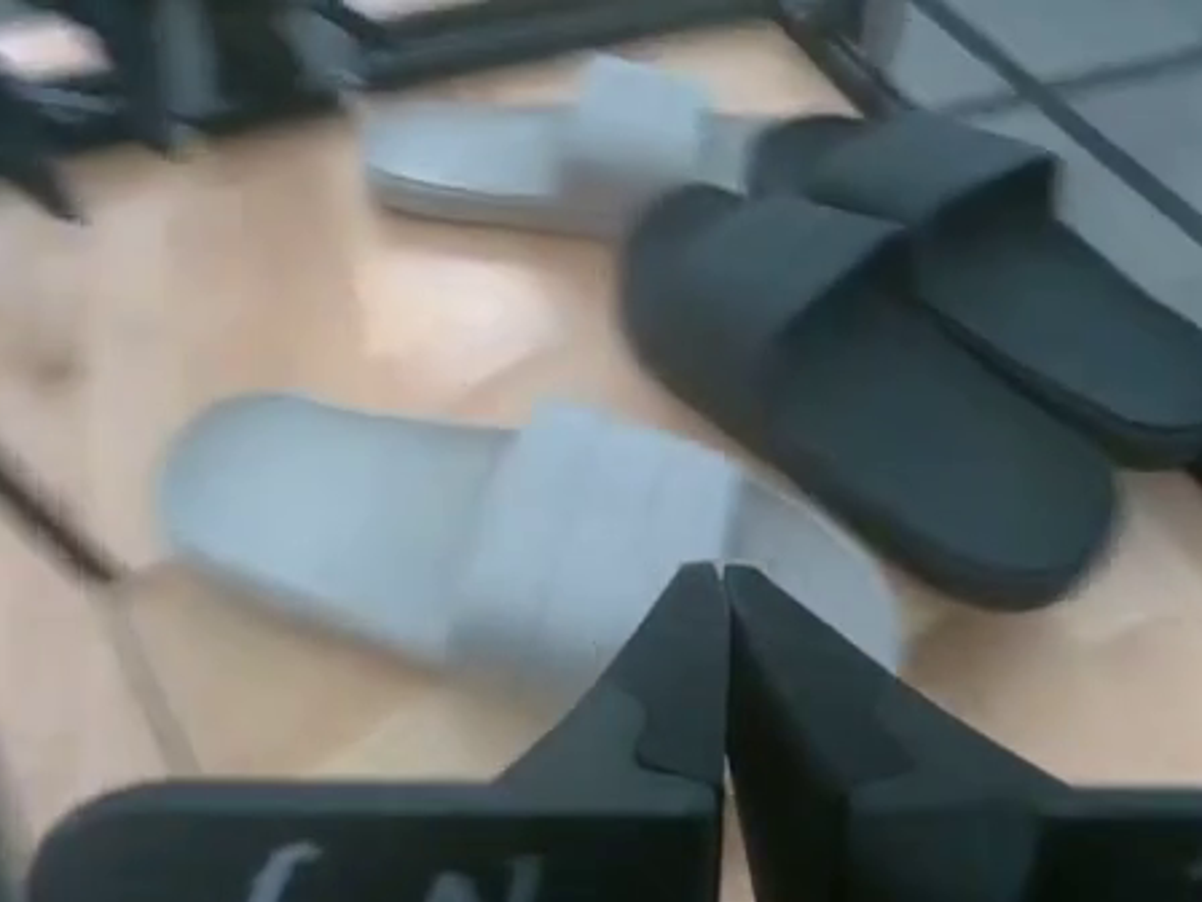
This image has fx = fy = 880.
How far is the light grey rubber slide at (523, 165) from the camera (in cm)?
51.8
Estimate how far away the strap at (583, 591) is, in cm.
27.4
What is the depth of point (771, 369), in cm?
30.6
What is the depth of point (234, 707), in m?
0.284
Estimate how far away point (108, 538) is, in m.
0.375
